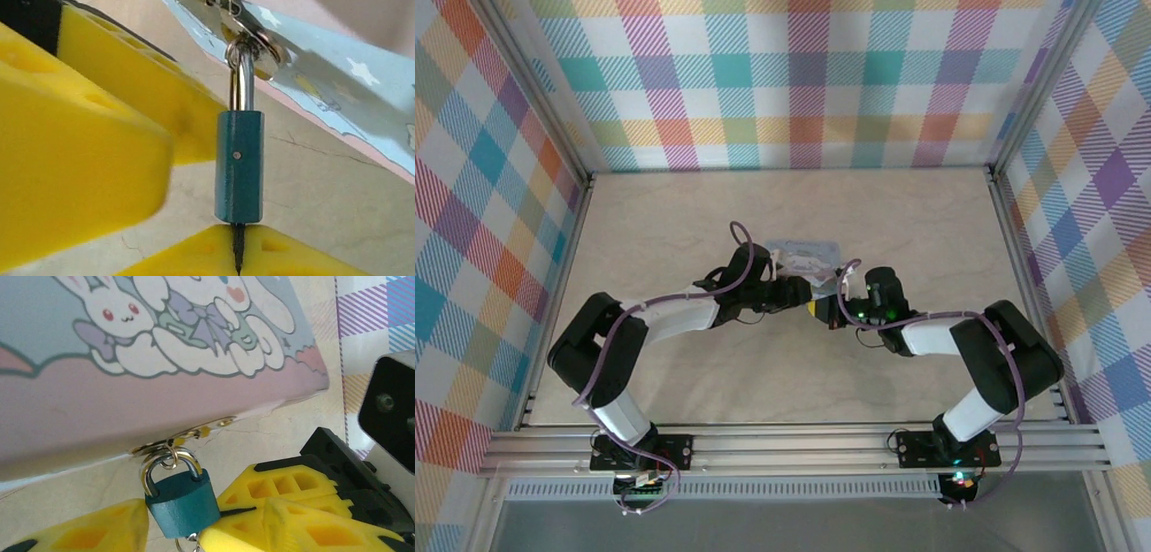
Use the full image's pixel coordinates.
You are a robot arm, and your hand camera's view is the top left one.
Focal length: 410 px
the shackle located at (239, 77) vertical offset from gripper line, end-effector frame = Up 34 mm
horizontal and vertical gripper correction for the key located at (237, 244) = Left 0 mm and up 11 mm
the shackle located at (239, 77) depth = 95 mm
